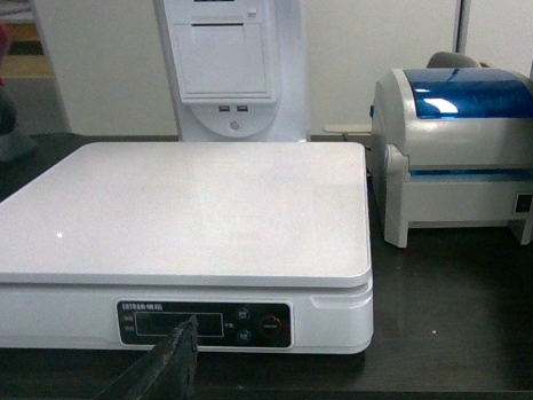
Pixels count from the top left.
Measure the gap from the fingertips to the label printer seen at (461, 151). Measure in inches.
15.9

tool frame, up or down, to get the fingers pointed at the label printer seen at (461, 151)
down

